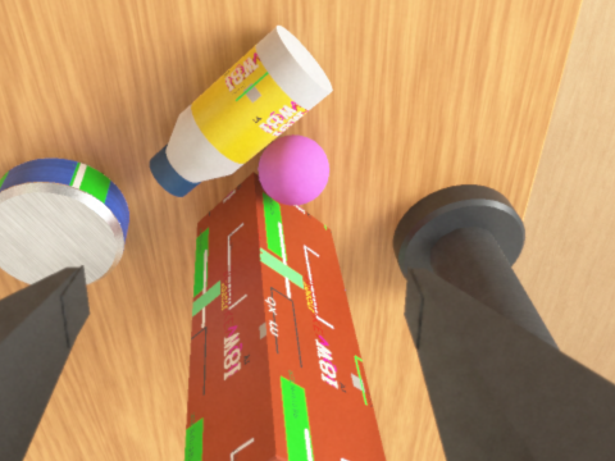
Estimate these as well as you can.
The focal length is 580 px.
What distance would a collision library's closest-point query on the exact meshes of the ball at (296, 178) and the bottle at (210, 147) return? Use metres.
0.006

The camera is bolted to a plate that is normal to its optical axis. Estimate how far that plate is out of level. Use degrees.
40

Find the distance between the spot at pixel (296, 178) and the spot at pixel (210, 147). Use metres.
0.053

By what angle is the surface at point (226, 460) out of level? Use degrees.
90

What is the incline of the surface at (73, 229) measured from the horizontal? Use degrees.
0

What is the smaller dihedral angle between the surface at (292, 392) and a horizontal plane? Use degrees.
90

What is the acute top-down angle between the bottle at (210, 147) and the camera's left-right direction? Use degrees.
40

